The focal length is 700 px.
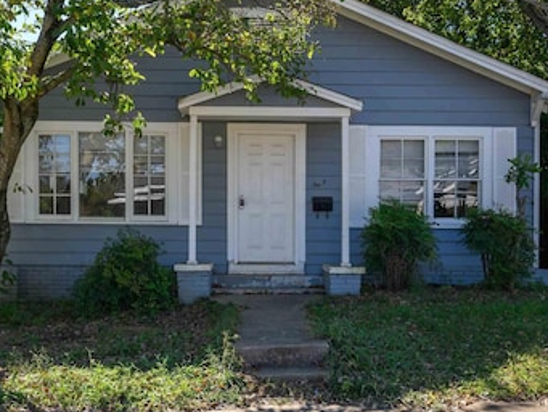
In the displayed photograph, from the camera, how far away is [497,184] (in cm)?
1069

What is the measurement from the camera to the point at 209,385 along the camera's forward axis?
19.3ft

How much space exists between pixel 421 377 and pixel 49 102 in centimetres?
686

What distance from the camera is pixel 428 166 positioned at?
420 inches

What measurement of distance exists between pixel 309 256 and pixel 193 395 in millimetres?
5047

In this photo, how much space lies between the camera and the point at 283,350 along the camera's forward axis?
6.61 metres

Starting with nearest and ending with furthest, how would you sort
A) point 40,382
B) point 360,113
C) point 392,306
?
point 40,382
point 392,306
point 360,113

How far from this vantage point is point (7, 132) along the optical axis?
8030 mm

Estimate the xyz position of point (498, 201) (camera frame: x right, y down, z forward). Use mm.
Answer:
(3363, -65, 10709)

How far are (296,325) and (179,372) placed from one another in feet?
6.15

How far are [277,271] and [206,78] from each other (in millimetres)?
3249

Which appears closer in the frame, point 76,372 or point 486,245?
point 76,372

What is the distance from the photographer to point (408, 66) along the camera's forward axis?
34.6ft

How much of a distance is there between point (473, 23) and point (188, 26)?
960 cm

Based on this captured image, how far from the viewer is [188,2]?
7.90m

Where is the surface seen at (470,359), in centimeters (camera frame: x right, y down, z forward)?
(181, 142, 663)

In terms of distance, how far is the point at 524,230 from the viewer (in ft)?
32.9

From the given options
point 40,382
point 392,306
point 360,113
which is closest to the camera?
point 40,382

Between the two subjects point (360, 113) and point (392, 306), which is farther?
point (360, 113)

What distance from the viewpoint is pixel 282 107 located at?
10.1 metres

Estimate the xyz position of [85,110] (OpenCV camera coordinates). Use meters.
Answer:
(-2.79, -1.42, 10.29)

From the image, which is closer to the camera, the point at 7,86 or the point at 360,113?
the point at 7,86

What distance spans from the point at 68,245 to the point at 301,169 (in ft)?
11.9
